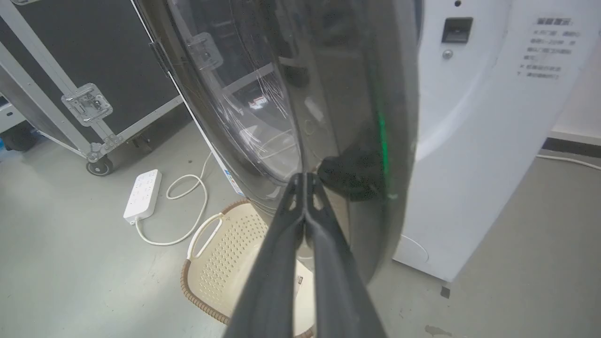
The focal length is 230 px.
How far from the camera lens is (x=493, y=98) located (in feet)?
0.687

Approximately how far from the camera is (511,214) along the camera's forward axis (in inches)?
21.69

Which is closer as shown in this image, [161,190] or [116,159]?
[161,190]

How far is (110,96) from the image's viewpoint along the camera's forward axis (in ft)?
2.882

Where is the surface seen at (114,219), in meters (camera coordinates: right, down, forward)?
(-0.674, 0.190, 0.821)

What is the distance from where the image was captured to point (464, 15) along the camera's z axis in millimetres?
196

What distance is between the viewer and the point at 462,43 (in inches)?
8.24

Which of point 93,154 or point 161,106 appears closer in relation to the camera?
point 93,154

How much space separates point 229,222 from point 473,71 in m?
0.522

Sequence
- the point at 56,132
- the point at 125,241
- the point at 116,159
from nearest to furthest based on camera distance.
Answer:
the point at 125,241 < the point at 56,132 < the point at 116,159

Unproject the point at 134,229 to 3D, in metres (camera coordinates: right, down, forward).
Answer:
(-0.554, 0.210, 0.765)

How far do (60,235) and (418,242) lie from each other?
3.852 feet

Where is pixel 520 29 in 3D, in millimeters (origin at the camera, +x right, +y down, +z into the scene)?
(173, -108, 169)

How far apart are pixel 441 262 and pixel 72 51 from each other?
1218 millimetres

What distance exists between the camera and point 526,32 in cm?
16.8

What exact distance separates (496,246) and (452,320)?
0.208 meters

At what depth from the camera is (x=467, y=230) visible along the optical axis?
334 millimetres

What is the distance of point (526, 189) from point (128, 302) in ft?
3.573

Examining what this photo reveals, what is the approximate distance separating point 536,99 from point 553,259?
1.650ft

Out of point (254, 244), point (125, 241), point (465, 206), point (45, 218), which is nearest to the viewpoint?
point (465, 206)

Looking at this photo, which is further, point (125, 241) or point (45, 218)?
point (45, 218)

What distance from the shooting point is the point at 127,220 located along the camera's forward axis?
0.780 metres

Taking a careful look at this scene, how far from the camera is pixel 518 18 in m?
0.166
